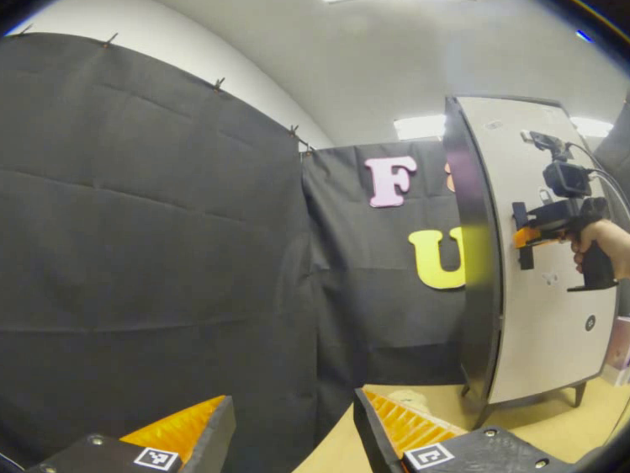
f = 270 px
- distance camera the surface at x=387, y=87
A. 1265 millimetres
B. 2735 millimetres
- B
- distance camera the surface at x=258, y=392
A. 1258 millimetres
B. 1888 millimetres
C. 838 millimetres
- C
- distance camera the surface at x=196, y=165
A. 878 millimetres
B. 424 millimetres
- A
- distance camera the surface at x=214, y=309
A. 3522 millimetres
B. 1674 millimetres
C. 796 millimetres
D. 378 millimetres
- C
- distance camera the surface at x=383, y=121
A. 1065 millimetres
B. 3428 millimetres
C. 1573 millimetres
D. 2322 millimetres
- B
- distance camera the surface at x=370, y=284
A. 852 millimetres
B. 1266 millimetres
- B
